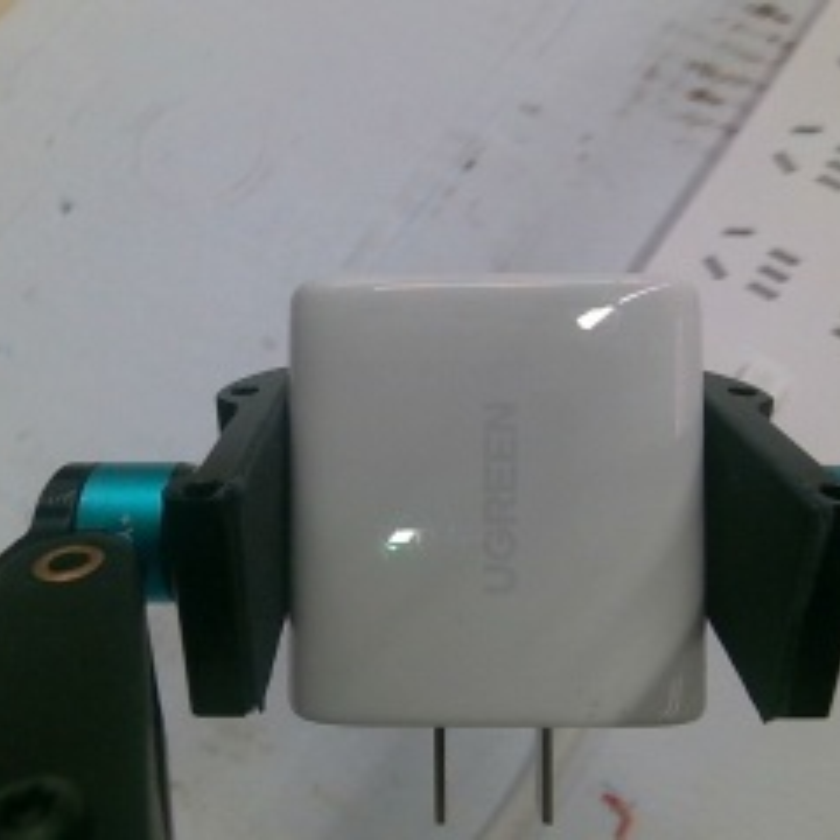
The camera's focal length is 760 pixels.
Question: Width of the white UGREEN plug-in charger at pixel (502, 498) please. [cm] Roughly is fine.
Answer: 5 cm, roughly.

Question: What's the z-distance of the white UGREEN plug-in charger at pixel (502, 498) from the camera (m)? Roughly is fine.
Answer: About 0.09 m from the camera.

